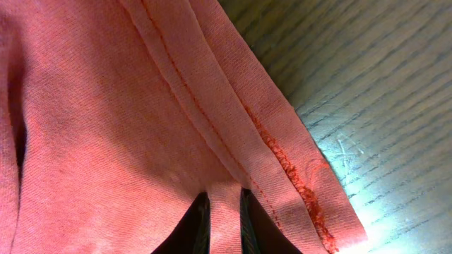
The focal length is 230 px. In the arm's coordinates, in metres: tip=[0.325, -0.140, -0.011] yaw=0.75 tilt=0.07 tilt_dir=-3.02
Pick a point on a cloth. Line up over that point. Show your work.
Cloth: pixel (150, 120)
Where the gripper would land: (223, 207)
Offset right in the picture ≈ -0.028 m
Offset up in the picture ≈ 0.038 m
Picture right, in the arm's axes = (cos(yaw), sin(yaw)) = (cos(0.75), sin(0.75)) = (0.732, 0.682)
Picture up, in the arm's axes = (-sin(yaw), cos(yaw)) = (-0.682, 0.732)
Move = offset right * picture right + offset up * picture up = -0.028 * (0.732, 0.682) + 0.038 * (-0.682, 0.732) = (-0.046, 0.009) m
New position = tip + move = (0.325, -0.140) + (-0.046, 0.009) = (0.279, -0.131) m
Length of the move = sqrt((-0.046)^2 + 0.009^2) = 0.047 m
Already lined up (within 0.02 m)? 0.047 >= 0.02, so no
